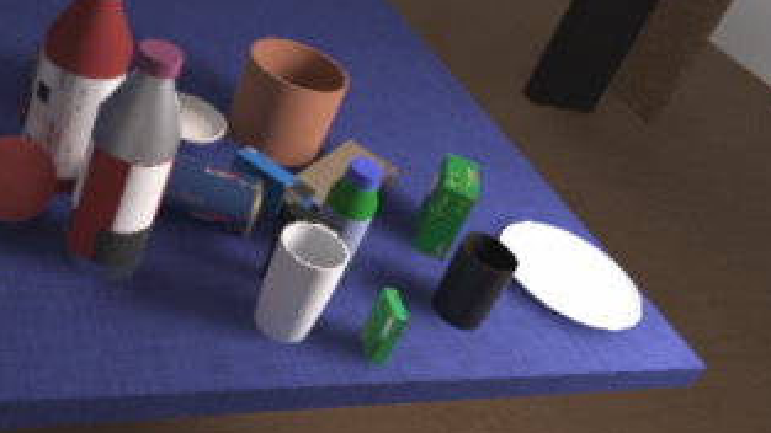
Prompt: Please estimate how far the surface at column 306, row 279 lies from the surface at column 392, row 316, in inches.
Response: 3.0

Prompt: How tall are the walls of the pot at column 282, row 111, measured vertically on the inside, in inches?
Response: 3.4

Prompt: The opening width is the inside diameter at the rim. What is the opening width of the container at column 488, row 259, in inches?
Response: 2.0

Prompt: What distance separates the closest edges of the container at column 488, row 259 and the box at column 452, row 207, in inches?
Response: 1.7

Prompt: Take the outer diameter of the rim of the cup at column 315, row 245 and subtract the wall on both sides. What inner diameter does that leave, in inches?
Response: 1.9

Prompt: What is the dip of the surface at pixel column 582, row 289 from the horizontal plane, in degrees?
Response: 0

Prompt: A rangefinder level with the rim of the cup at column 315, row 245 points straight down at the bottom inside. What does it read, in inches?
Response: 2.9

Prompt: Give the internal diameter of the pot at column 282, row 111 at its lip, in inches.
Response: 3.8

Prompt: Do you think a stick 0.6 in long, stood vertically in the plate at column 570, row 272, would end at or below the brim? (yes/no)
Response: no

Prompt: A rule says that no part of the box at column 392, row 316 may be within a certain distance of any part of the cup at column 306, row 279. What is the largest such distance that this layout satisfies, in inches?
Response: 1.6

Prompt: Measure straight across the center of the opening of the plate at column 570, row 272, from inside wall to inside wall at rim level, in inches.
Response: 5.9

